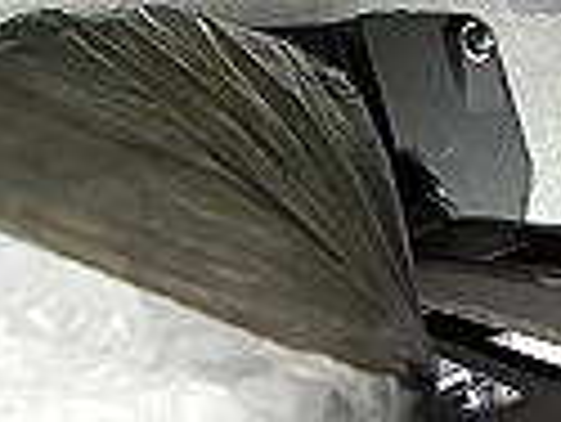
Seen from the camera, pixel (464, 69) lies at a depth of 55 centimetres.
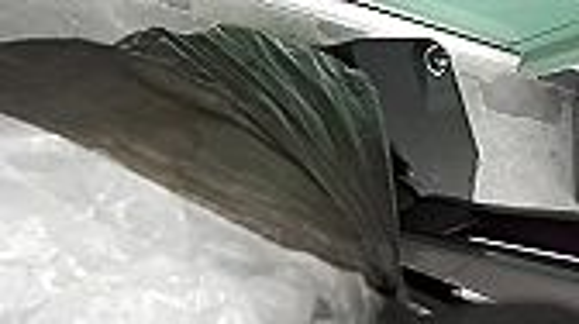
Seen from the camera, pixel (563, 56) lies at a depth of 124 centimetres.
